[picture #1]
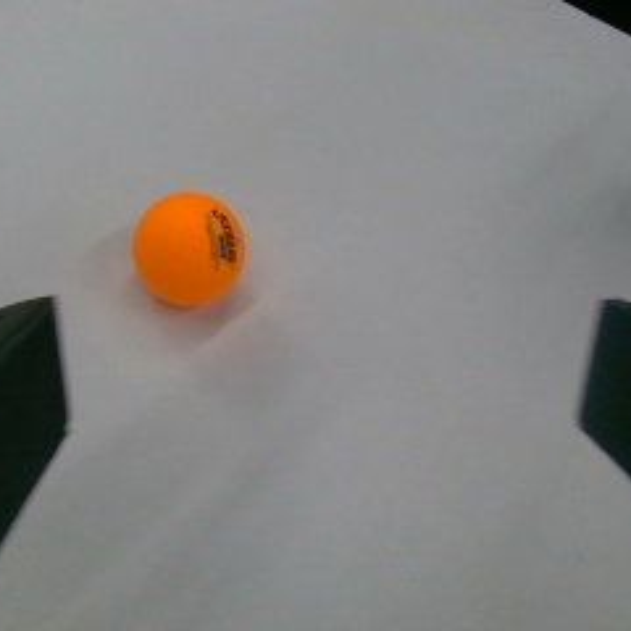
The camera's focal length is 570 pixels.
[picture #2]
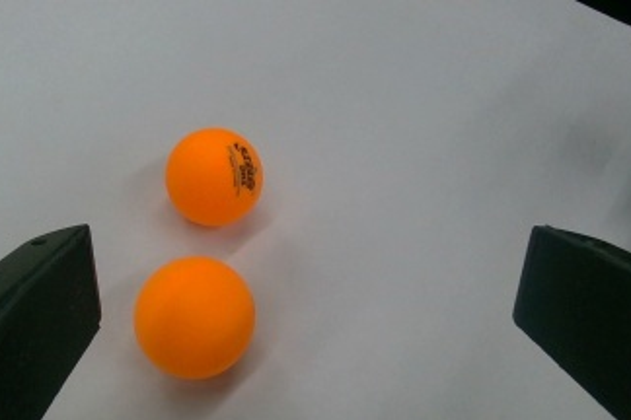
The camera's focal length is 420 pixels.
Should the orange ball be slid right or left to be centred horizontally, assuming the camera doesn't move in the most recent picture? right
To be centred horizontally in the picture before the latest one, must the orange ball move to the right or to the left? right
